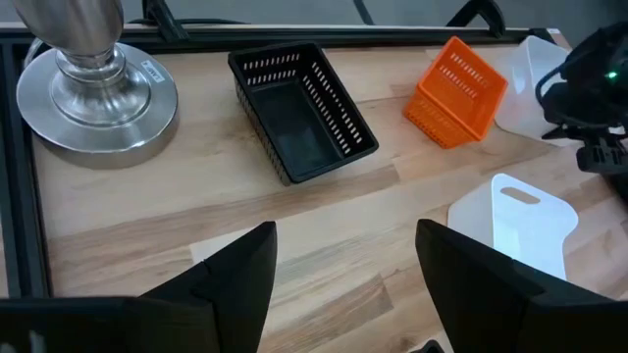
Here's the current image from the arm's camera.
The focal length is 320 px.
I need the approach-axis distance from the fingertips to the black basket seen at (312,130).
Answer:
0.298 m
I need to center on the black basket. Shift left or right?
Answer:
left
